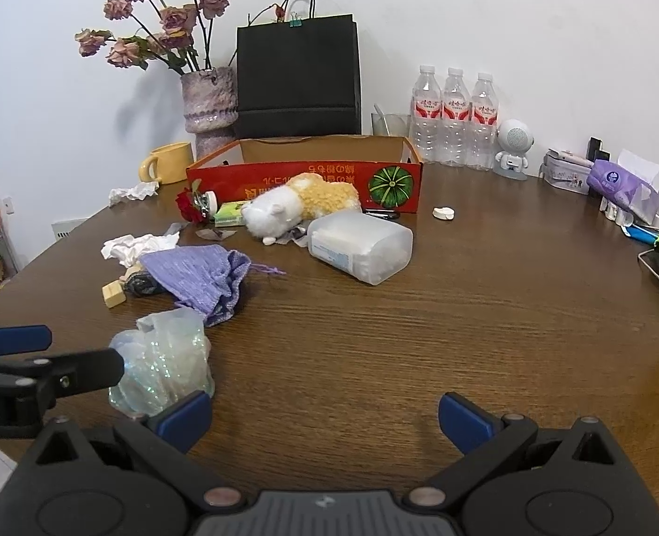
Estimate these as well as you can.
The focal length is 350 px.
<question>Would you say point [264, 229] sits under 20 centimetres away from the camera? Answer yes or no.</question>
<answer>No.</answer>
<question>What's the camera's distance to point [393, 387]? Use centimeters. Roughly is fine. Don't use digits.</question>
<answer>Twenty-one centimetres.</answer>
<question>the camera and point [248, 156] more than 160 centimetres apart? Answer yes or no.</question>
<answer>No.</answer>
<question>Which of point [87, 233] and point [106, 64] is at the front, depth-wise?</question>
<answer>Point [87, 233].</answer>
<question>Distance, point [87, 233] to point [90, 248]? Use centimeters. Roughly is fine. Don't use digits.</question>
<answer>Eight centimetres.</answer>
